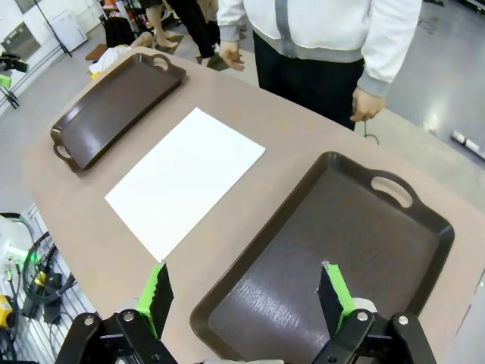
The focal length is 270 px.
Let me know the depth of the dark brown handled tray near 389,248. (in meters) 0.401 m
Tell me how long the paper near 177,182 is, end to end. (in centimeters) 29.4 cm
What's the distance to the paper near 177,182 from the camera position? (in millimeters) 533 mm
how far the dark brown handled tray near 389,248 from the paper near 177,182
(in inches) 16.2 in
